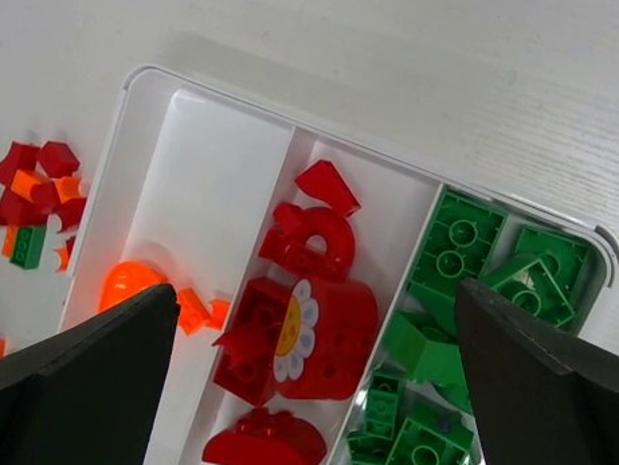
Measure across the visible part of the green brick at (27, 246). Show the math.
Physical span ≈ 2.9 cm
Opposite edges: (23, 267), (32, 227)
Span in pixels = sqrt((32 - 23)^2 + (267 - 227)^2) = 41 px
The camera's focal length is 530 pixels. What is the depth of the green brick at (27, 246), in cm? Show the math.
Depth = focal length * physical span / span in pixels = 530 * 2.9 / 41 = 37.5 cm
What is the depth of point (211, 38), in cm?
32.6
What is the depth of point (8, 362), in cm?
9.1
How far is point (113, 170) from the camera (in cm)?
31.0
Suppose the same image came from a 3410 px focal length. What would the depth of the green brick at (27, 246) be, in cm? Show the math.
Depth = focal length * physical span / span in pixels = 3410 * 2.9 / 41 = 241.2 cm
